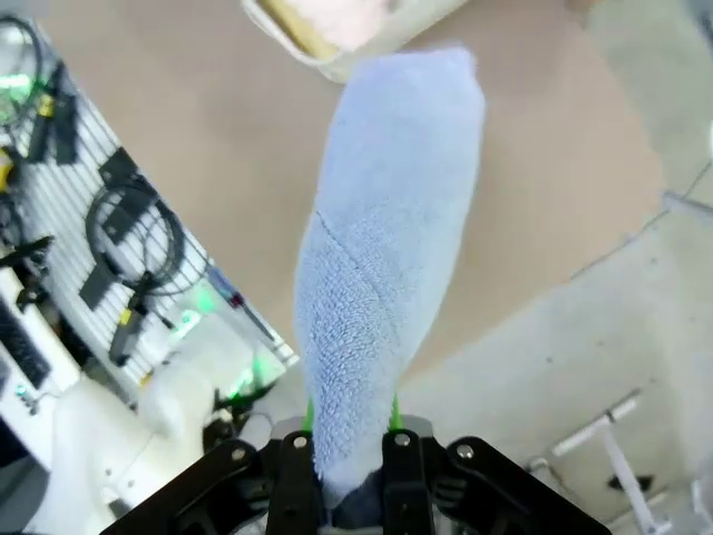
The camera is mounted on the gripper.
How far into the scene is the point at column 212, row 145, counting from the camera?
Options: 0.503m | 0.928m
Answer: 0.503m
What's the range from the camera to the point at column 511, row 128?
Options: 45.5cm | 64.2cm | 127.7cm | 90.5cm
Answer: 45.5cm
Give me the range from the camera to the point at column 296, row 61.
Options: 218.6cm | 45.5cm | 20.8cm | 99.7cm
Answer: 45.5cm
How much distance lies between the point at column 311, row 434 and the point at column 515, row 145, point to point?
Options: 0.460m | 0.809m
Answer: 0.460m
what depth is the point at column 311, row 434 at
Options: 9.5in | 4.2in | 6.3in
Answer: 4.2in
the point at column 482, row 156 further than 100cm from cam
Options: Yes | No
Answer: No
